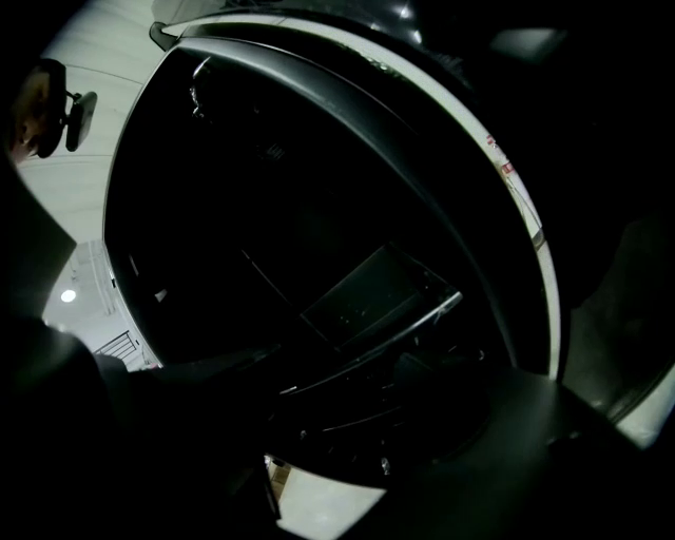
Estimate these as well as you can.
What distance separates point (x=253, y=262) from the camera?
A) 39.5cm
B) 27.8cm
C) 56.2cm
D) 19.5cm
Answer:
A)
